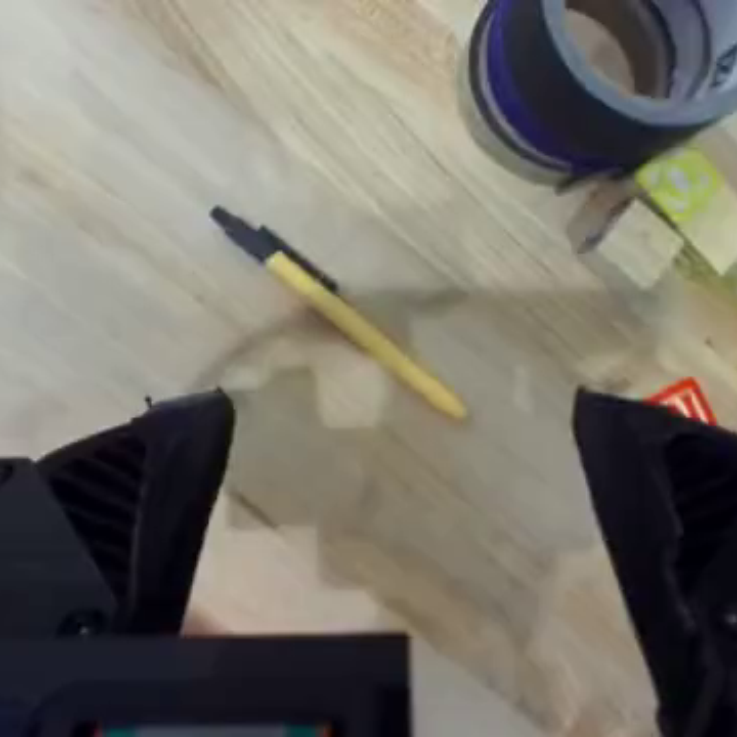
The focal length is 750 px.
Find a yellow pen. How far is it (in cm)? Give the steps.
Pixel: (258, 242)
Edge pixels: (218, 207), (465, 412)
Size in pixels = √((465 - 218)² + (412 - 207)²) = 321 px
Real size ≈ 14.4 cm
Depth = focal length · real size / size in pixels = 750 · 14.4 / 321 = 33.6 cm
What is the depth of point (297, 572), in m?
0.341
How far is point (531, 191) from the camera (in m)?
0.353
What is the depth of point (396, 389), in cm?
34.6
